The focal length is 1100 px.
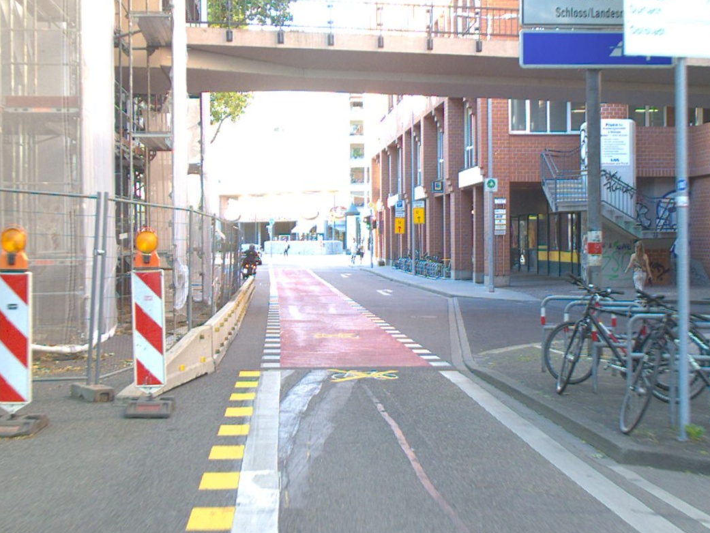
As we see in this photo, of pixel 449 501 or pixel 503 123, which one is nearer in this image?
pixel 449 501

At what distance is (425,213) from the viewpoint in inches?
2136

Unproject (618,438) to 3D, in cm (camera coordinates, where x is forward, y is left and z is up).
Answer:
(856, -205, -128)

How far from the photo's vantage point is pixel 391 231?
235 ft

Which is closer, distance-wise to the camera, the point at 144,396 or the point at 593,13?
the point at 144,396

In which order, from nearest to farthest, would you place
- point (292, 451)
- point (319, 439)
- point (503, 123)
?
point (292, 451) → point (319, 439) → point (503, 123)

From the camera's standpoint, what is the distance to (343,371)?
1400 centimetres

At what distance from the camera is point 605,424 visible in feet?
30.3

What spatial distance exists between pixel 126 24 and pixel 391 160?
49222 millimetres

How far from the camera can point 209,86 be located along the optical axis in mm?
25158

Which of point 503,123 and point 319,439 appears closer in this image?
point 319,439

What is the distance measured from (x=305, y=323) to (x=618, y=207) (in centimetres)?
1632

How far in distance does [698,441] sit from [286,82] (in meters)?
17.3

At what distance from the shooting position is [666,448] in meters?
8.15

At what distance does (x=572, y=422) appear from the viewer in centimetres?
962

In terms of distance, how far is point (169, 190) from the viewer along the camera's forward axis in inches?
927

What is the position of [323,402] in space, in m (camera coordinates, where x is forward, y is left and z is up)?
(11.22, 0.31, -1.32)

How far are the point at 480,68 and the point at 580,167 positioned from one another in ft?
55.3

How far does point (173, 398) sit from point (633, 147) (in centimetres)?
2797

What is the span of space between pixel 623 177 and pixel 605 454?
28534mm

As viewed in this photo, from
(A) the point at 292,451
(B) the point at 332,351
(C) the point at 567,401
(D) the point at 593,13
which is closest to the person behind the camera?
(A) the point at 292,451

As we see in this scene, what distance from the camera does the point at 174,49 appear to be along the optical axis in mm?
19322

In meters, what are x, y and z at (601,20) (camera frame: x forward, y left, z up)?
(15.17, -3.43, 3.25)
